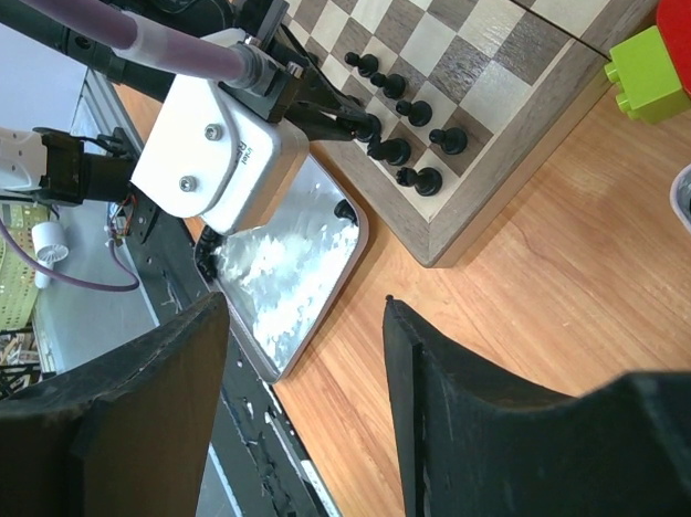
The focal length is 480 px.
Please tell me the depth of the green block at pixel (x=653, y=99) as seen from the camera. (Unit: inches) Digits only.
7.9
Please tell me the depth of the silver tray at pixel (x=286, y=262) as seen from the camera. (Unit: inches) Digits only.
16.2
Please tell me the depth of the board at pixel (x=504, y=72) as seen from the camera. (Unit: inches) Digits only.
10.1
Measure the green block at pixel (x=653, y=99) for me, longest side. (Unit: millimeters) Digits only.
40
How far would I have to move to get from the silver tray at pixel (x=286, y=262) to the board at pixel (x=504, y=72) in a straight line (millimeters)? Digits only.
230
